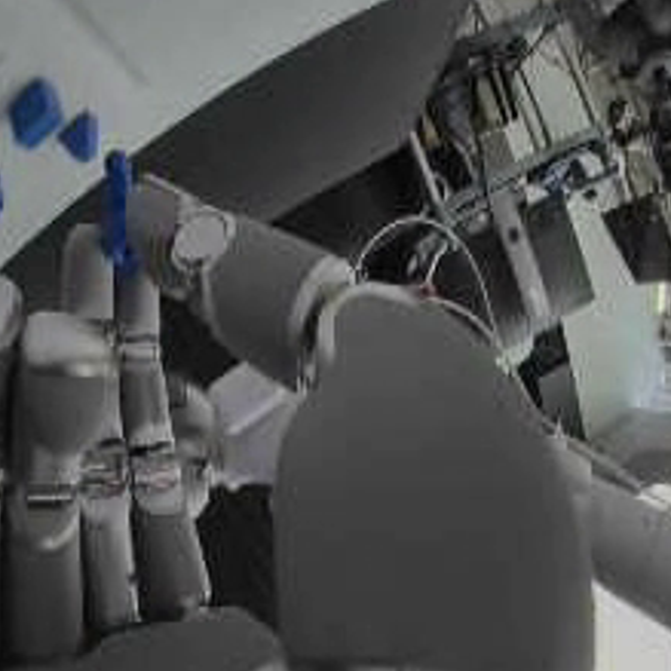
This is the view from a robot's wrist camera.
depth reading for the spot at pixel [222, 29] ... 19.7 cm
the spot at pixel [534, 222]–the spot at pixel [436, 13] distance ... 119.7 cm
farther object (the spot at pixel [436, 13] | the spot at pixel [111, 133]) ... The spot at pixel [436, 13]
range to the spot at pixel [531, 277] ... 124.9 cm
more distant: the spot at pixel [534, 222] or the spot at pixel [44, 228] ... The spot at pixel [534, 222]
